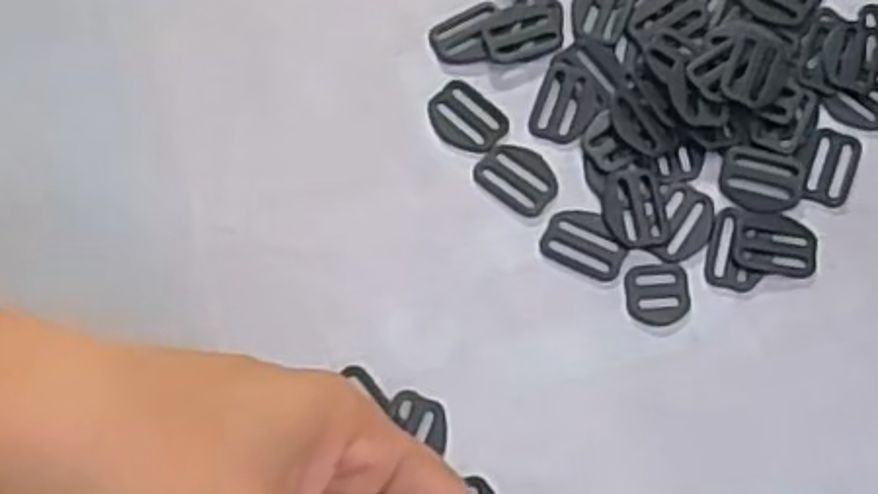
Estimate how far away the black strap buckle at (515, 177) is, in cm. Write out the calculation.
Edges: (485, 153), (551, 203)
Real size ≈ 3.3 cm
Size in the image = sqrt((551 - 485)^2 + (203 - 153)^2) = 83 px
Focal length ≈ 1090 px
Distance = focal length * real size / size in the image = 1090 * 3.3 / 83 = 43.3 cm
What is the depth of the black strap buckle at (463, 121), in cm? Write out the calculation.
Edges: (434, 95), (495, 146)
Real size ≈ 3.2 cm
Size in the image = sqrt((495 - 434)^2 + (146 - 95)^2) = 80 px
Distance = focal length * real size / size in the image = 1090 * 3.2 / 80 = 43.6 cm
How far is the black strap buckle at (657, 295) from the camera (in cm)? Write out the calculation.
Edges: (624, 295), (690, 295)
Real size ≈ 2.5 cm
Size in the image = 690 - 624 = 66 px
Distance = focal length * real size / size in the image = 1090 * 2.5 / 66 = 41.3 cm
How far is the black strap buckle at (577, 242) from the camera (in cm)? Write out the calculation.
Edges: (546, 225), (624, 260)
Real size ≈ 3.3 cm
Size in the image = sqrt((624 - 546)^2 + (260 - 225)^2) = 85 px
Distance = focal length * real size / size in the image = 1090 * 3.3 / 85 = 42.3 cm
